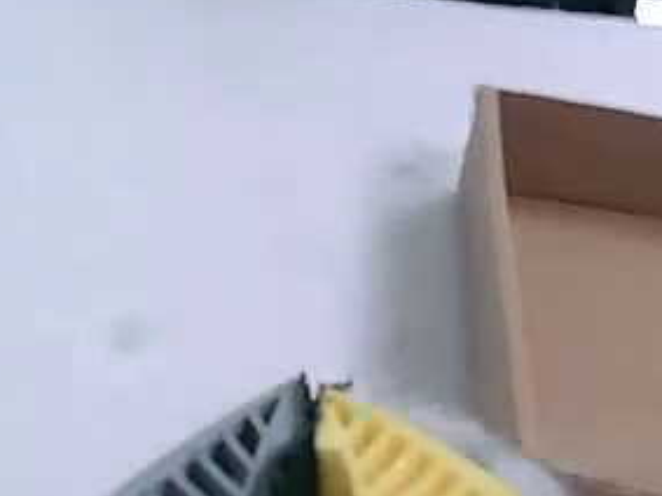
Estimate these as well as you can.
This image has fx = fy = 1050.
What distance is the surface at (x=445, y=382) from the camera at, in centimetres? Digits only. 31
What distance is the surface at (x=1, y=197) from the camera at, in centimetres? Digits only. 31
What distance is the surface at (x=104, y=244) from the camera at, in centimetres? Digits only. 31
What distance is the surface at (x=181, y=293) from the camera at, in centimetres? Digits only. 30
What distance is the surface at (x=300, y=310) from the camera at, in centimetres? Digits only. 31
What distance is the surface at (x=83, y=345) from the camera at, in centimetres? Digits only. 28
